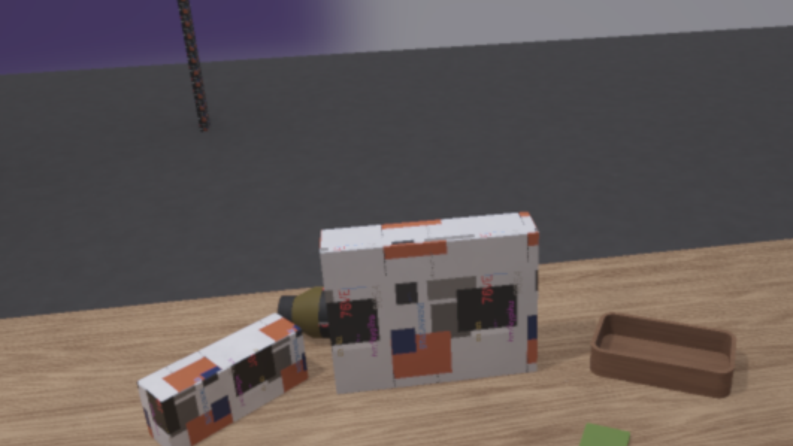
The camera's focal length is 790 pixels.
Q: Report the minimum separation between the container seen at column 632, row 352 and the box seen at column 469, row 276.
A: 0.044 metres.
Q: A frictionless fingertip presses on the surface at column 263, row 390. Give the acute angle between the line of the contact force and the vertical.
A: 90 degrees.
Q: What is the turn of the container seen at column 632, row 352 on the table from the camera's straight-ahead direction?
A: 64 degrees.
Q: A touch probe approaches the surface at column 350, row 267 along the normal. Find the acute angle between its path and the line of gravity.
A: 90 degrees.
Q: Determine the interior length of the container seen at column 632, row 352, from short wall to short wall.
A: 0.105 metres.
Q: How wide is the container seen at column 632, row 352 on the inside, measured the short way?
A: 0.054 metres.
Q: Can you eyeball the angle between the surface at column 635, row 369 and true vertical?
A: 0 degrees.
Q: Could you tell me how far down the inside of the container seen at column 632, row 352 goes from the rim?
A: 0.021 metres.
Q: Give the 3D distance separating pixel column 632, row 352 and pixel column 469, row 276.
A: 0.167 metres.
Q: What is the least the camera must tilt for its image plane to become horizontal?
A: 64 degrees.
